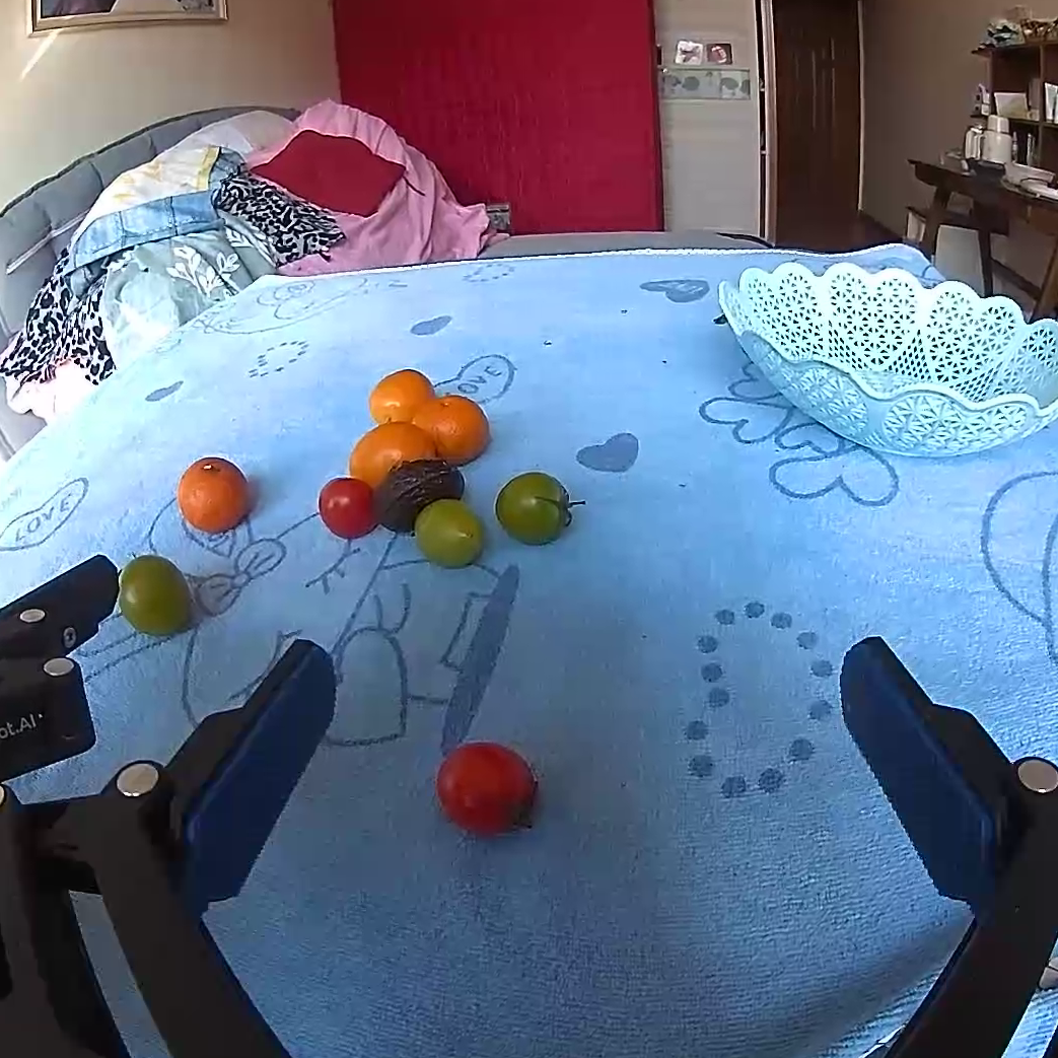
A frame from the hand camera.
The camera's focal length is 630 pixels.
To move the blue cloth @ (716, 916) away from the middle of the image, do I slide it right or left? Answer: Right.
Which of the green tomato @ (445, 532) or the red tomato @ (485, 783) has the larger y coordinate if y increases upward in the image? Answer: The green tomato.
If you read the photo like a line of Hebrew text, does the blue cloth @ (716, 916) come after or before the middle? Answer: Before.
If they were matching objects, which would take up more pixels in this wrist-camera shot, the red tomato @ (485, 783) or the green tomato @ (445, 532)? Answer: The red tomato.
